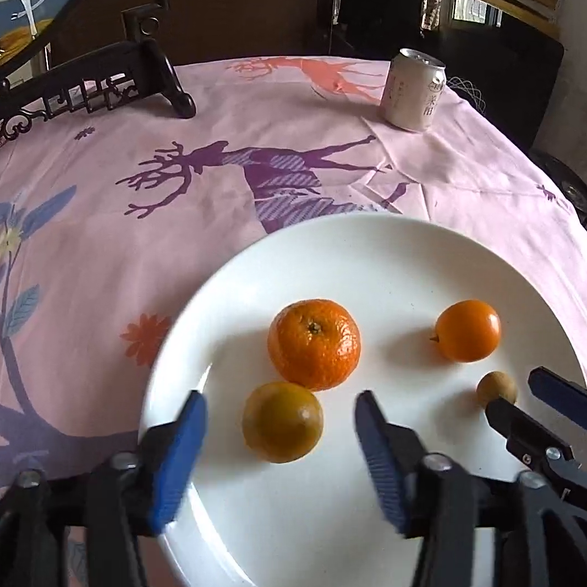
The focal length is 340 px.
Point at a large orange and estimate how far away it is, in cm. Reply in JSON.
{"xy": [313, 339], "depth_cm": 14.8}
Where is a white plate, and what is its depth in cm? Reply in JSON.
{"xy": [289, 553], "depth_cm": 12.8}
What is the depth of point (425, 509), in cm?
6.4
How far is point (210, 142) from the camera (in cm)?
28.7
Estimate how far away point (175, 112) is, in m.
0.324
